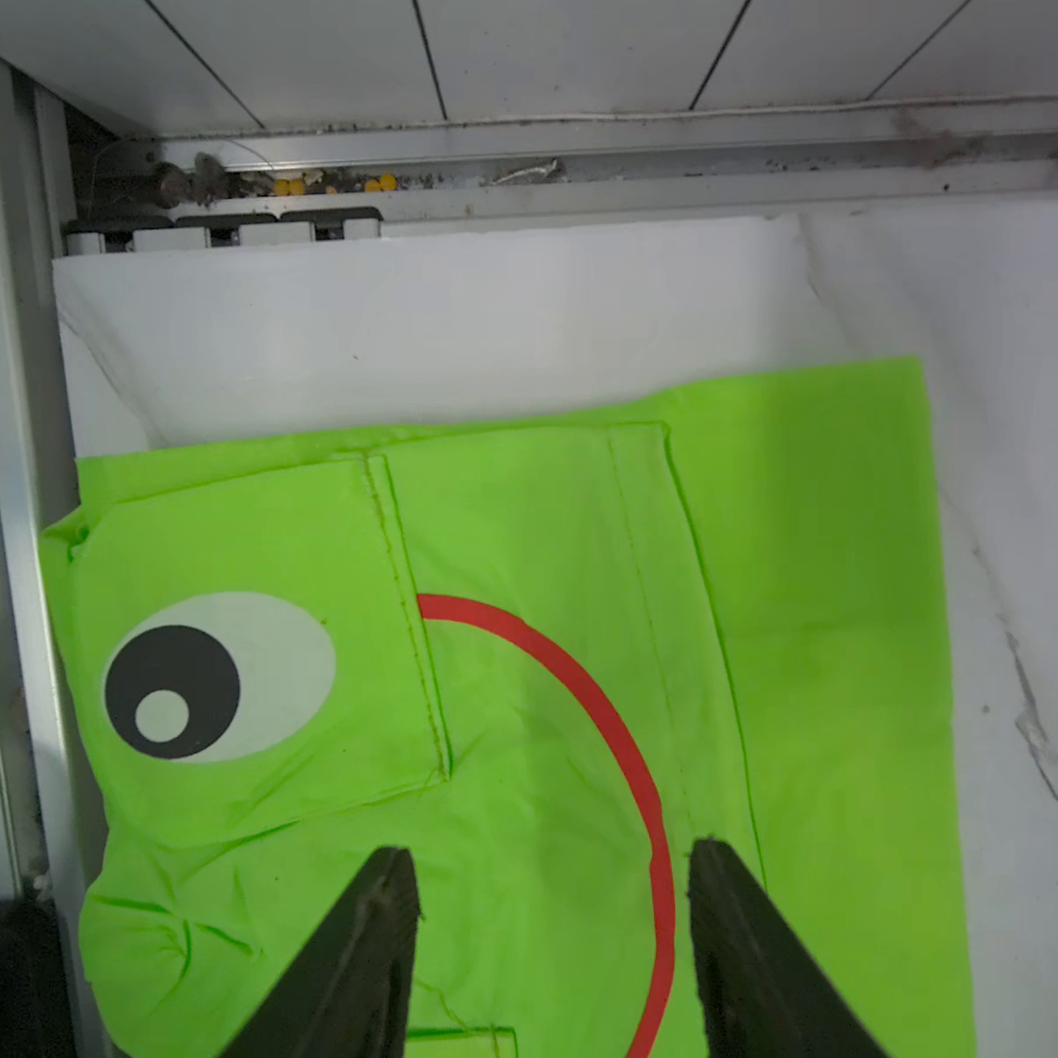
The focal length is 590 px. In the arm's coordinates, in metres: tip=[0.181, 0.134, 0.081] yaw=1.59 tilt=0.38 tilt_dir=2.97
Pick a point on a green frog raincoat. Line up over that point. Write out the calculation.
Green frog raincoat: at (530, 641)
Spot straight below the gripper: (506, 702)
Gap right in the image ≈ 0.006 m
Gap up in the image ≈ 0.016 m
Image right, in the arm's axes = (cos(yaw), sin(yaw)) = (cos(1.59), sin(1.59)) = (-0.019, 1.000)
Image up, in the arm's axes = (-sin(yaw), cos(yaw)) = (-1.000, -0.019)
Move = gap right × image right + gap up × image up = 0.006 × (-0.019, 1.000) + 0.016 × (-1.000, -0.019) = (-0.016, 0.006) m
Goal = tip + move = (0.181, 0.134) + (-0.016, 0.006) = (0.165, 0.140) m
Length of the move = √((-0.016)² + 0.006²) = 0.017 m
Lined up to begin with (within 0.02 m)? 0.017 < 0.02, so yes
